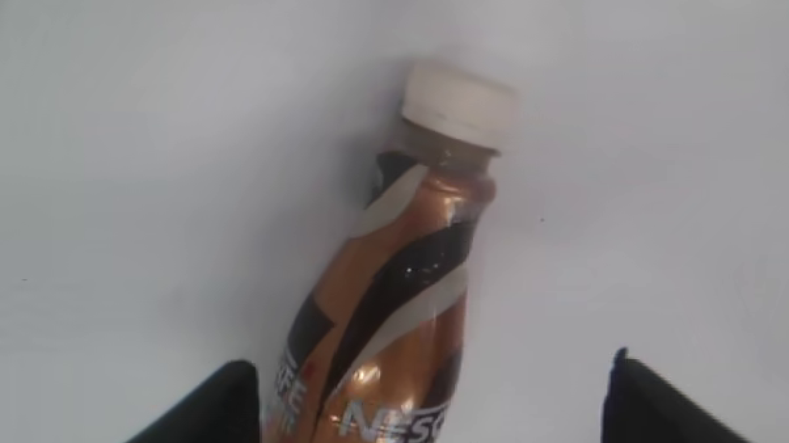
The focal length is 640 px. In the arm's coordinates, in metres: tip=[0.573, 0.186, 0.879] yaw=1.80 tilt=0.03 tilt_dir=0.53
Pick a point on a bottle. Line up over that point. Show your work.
Bottle: pixel (380, 391)
Going straight down, the gripper lands at: (427, 254)
Error right in the picture ≈ -0.013 m
Error up in the picture ≈ -0.038 m
Picture right, in the arm's axes = (cos(yaw), sin(yaw)) = (cos(1.80), sin(1.80)) = (-0.227, 0.974)
Picture up, in the arm's axes = (-sin(yaw), cos(yaw)) = (-0.974, -0.227)
Move = error right × picture right + error up × picture up = -0.013 × (-0.227, 0.974) + (-0.038) × (-0.974, -0.227) = (0.040, -0.004) m
Goal = tip + move = (0.573, 0.186) + (0.040, -0.004) = (0.613, 0.182) m
Distance to move = √(0.040² + (-0.004)²) = 0.040 m
Lined up before moving (within 0.02 m)? 0.040 ≥ 0.02, so no
